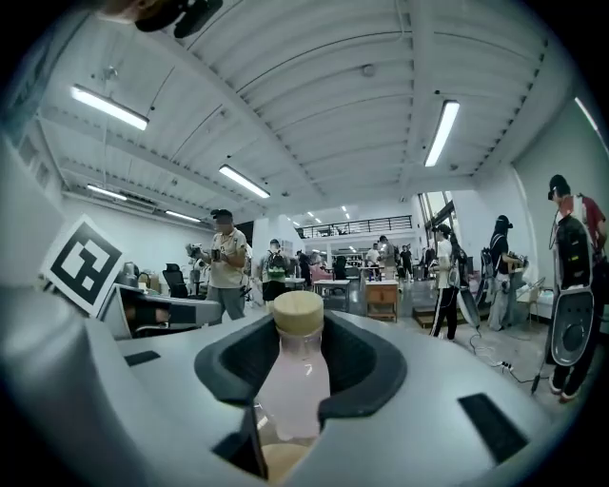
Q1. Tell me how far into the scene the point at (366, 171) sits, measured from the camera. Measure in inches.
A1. 98.9 in.

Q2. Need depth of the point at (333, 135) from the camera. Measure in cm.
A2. 173.4 cm.

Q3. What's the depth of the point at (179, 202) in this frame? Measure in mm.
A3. 3335 mm.

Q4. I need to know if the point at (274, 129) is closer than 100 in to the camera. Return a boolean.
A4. True

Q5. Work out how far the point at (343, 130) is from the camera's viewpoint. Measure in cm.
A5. 164.0 cm.

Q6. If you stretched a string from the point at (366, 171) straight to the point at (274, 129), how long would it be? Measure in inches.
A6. 73.0 in.

